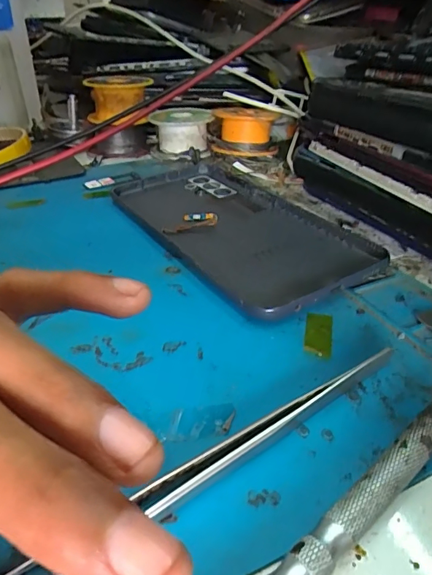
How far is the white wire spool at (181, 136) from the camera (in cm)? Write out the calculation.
Endpoints: (148, 120), (213, 120)
Actual size ≈ 5.2 cm
Size in the image = 213 − 148 = 65 px
Focal length ≈ 450 px
Depth = focal length × actual size / size in the image = 450 × 5.2 / 65 = 36.0 cm
